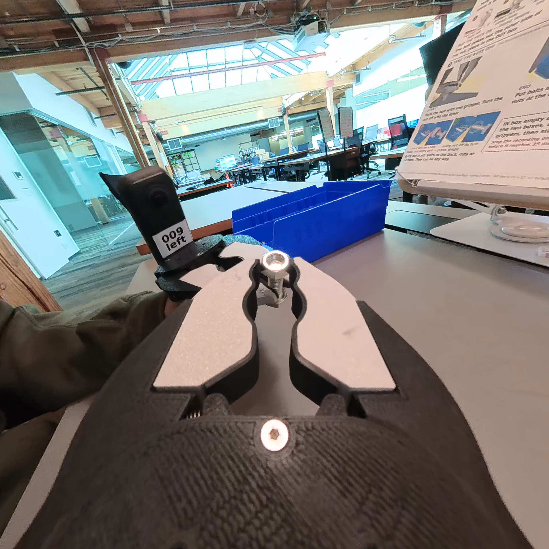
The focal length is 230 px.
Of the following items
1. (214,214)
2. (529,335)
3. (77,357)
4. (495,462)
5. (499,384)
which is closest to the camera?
(495,462)

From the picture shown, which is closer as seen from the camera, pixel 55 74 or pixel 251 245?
pixel 251 245

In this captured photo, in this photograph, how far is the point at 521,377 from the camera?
18.3cm

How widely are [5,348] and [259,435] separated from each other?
36.2cm

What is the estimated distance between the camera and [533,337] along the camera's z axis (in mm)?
210

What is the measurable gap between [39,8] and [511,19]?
5597 mm

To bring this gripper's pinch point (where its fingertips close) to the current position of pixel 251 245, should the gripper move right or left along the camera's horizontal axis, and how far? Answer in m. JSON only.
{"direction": "left", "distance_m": 0.021}

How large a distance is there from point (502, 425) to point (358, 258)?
0.946ft

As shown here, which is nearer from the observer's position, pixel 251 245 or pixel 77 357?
pixel 251 245

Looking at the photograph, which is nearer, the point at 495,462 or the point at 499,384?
the point at 495,462

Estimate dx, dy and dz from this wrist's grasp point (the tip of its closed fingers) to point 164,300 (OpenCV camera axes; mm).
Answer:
(-132, 39, 131)

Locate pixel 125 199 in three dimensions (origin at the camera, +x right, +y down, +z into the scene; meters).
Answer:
(-0.126, -0.064, 0.196)

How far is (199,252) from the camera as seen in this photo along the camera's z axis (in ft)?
0.741

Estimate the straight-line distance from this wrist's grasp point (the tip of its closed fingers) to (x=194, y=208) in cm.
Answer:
115.8

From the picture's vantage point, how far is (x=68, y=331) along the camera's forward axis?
272 millimetres

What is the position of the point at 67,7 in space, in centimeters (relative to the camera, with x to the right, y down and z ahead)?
(-268.0, -345.7, 298.0)

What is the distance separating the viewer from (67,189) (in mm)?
4306

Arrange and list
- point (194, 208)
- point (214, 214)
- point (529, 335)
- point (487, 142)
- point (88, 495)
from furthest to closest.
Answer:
1. point (194, 208)
2. point (214, 214)
3. point (487, 142)
4. point (529, 335)
5. point (88, 495)

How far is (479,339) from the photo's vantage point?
0.723 feet

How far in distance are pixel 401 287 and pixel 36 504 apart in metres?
0.414

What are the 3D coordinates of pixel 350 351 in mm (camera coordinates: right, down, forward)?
(24, 24, 73)

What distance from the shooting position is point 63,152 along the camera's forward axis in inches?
170.72

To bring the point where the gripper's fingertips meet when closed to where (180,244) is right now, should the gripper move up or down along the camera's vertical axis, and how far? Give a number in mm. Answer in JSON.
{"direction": "up", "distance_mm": 25}

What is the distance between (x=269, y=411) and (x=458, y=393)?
0.154 meters

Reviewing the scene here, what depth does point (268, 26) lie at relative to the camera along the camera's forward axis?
4.026 meters

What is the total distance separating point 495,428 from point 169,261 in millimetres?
295

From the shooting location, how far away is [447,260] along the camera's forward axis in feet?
1.154
